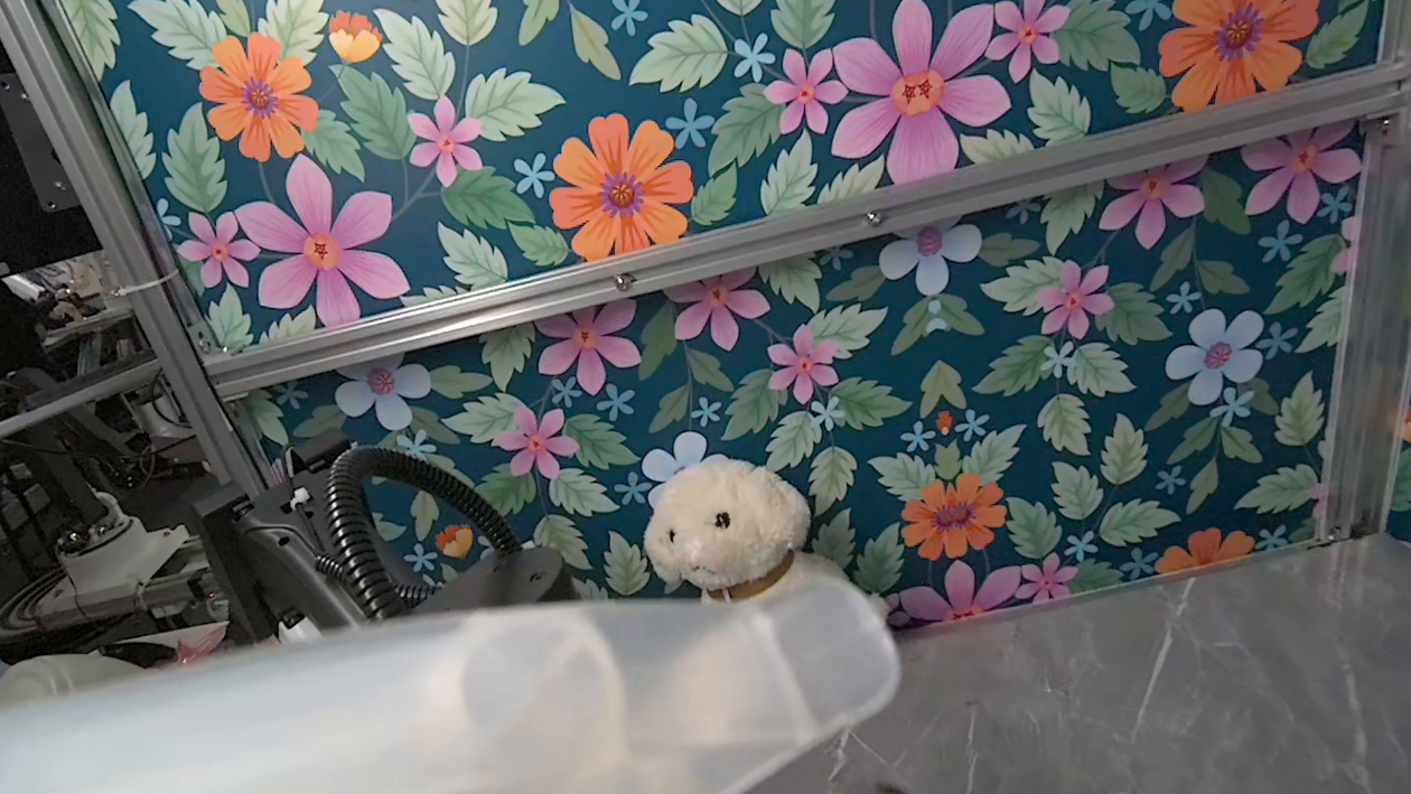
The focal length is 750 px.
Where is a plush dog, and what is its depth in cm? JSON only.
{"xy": [731, 515], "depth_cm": 65.7}
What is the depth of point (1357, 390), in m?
0.680
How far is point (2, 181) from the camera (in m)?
0.674
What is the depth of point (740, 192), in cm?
62.6
